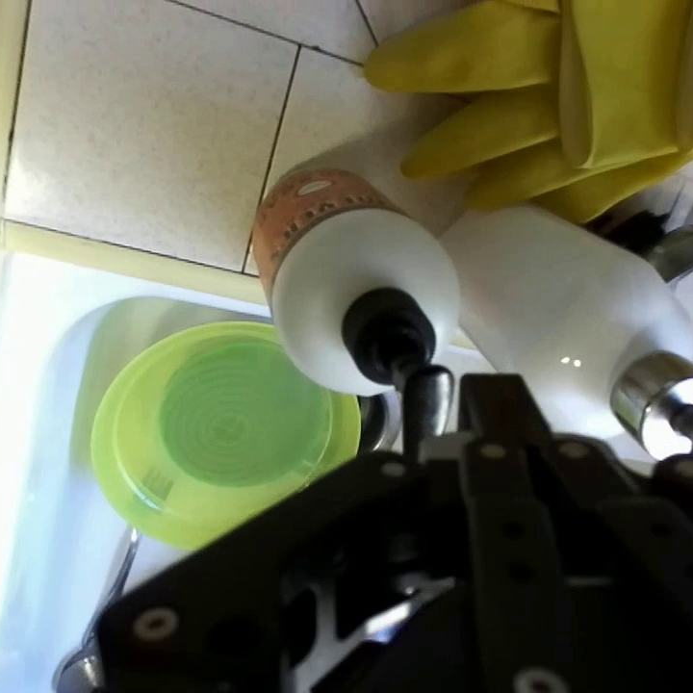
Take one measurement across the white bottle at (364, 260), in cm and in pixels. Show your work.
Physical span ≈ 6.1 cm
Opposite edges: (283, 342), (408, 216)
Span in the image = √((408 - 283)² + (342 - 216)²) = 177 px
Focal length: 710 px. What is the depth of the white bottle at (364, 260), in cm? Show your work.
Distance from the camera = focal length · physical span / span in the image = 710 · 6.1 / 177 = 24.5 cm
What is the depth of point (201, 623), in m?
0.09
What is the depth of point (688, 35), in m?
0.32
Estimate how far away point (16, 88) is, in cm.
29.7
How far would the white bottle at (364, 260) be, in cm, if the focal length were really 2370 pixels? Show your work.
Distance from the camera = focal length · physical span / span in the image = 2370 · 6.1 / 177 = 81.7 cm
